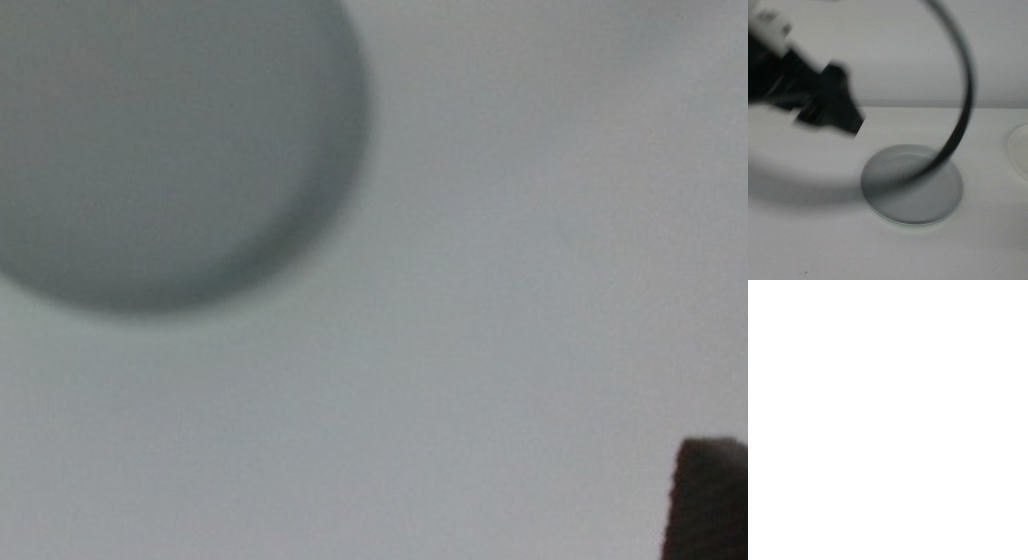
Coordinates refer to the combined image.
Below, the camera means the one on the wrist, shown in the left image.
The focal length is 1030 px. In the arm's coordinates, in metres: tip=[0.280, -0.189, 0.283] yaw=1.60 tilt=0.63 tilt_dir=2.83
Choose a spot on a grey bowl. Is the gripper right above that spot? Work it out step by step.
Grey bowl: pixel (133, 91)
Spot straight below the gripper: (68, 520)
Offset right in the image ≈ 0.029 m
Offset up in the image ≈ 0.166 m
Image right, in the arm's axes = (cos(yaw), sin(yaw)) = (cos(1.60), sin(1.60)) = (-0.029, 1.000)
Image up, in the arm's axes = (-sin(yaw), cos(yaw)) = (-1.000, -0.029)
Move = offset right × image right + offset up × image up = 0.029 × (-0.029, 1.000) + 0.166 × (-1.000, -0.029) = (-0.167, 0.024) m
New position = tip + move = (0.280, -0.189) + (-0.167, 0.024) = (0.113, -0.165) m
Length of the move = √((-0.167)² + 0.024²) = 0.169 m
Lined up (within 0.02 m)? 0.169 ≥ 0.02, so no
